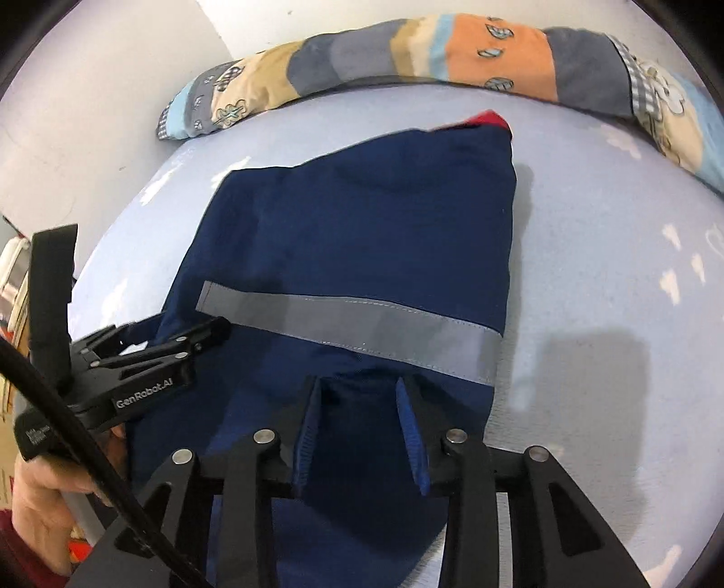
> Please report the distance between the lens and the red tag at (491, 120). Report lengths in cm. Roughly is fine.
I'd say 16 centimetres.
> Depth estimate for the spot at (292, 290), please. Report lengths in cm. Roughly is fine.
Roughly 16 centimetres.
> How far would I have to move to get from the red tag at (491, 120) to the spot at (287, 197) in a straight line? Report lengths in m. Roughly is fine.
Somewhere around 0.17 metres.
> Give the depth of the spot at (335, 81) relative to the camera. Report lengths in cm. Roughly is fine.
About 39 centimetres from the camera.
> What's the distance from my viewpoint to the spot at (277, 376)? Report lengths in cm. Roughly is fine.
That's 15 centimetres.
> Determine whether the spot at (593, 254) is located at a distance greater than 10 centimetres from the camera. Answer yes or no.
yes
